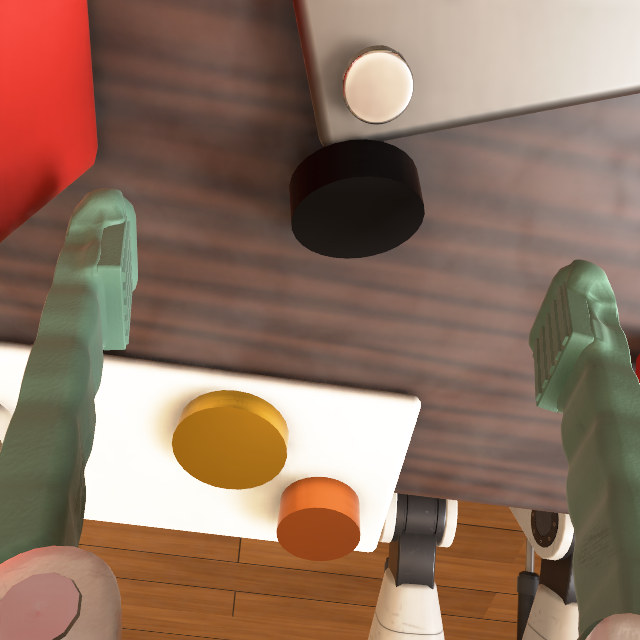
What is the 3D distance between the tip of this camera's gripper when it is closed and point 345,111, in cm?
5.4

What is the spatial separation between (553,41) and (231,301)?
0.517 feet

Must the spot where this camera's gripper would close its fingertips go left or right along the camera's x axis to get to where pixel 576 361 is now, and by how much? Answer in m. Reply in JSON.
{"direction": "right", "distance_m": 0.058}

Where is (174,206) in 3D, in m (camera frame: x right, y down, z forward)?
(-0.059, -0.046, 0.230)

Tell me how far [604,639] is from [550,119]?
18.3 cm

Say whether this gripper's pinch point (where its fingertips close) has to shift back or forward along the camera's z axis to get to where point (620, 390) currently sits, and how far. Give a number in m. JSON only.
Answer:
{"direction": "back", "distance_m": 0.052}

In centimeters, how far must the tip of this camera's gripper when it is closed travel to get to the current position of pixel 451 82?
7.0

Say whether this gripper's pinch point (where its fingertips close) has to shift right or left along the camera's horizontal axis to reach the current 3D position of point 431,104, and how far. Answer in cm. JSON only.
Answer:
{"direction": "right", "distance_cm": 2.9}

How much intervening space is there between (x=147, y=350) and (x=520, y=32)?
202 mm

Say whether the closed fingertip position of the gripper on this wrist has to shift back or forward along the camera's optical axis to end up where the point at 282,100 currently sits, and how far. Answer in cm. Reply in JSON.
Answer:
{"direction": "forward", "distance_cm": 3.0}

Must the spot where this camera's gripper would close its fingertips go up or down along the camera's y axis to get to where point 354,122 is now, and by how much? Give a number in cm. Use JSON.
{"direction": "up", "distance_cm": 5.0}

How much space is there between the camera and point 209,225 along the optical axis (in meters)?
0.234

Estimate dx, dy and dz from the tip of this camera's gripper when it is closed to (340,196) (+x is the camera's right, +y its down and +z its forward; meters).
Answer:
(0.000, -0.026, 0.013)

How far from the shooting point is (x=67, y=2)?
17.0cm

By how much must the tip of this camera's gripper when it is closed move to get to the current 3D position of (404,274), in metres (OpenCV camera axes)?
(0.029, -0.004, 0.067)

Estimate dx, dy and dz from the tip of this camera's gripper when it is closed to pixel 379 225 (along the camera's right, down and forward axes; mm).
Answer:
(15, -19, 30)

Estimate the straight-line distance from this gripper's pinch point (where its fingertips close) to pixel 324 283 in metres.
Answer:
0.071

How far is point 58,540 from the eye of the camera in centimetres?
7.8

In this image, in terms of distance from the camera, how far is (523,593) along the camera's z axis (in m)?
0.792

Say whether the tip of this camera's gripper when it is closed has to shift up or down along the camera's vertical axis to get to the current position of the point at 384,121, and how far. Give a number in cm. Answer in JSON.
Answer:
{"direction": "up", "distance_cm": 4.8}
